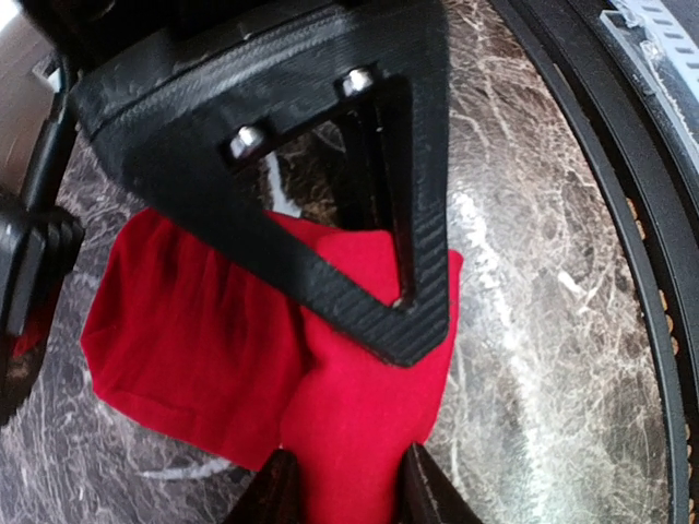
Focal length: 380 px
tool tip to the bright red fabric sock at (200,352) - 2.1 inches
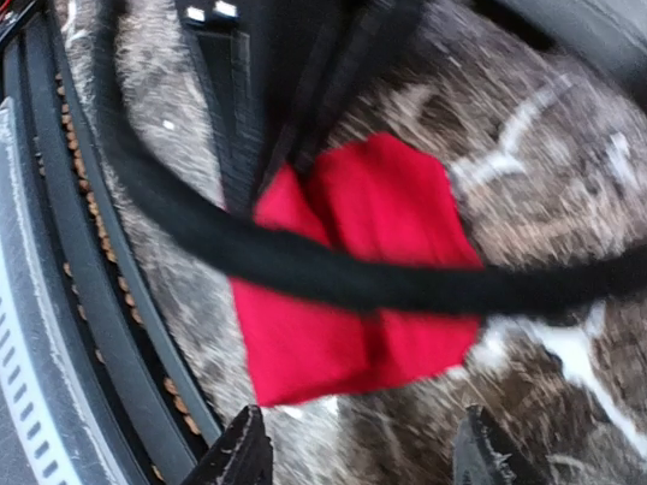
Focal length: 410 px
tool tip to the bright red fabric sock - 2.8 inches
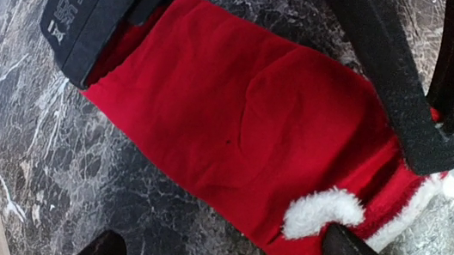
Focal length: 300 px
tool tip to the bright red fabric sock - 1.8 inches
